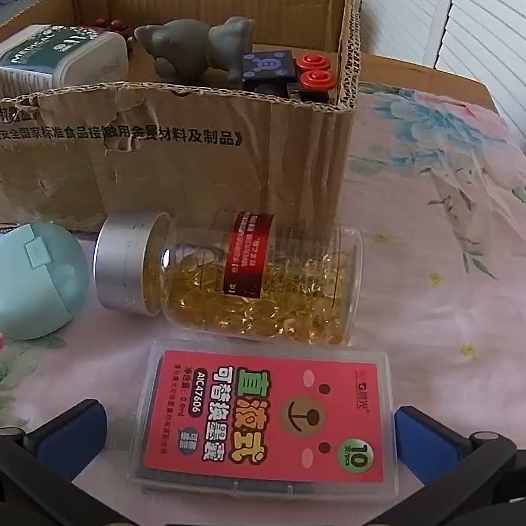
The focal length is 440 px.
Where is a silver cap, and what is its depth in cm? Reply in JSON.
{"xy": [127, 264], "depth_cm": 14.7}
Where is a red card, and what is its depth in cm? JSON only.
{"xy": [266, 420], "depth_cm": 14.1}
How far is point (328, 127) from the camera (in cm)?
13.4
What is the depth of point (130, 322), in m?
0.175
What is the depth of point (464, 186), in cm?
23.1
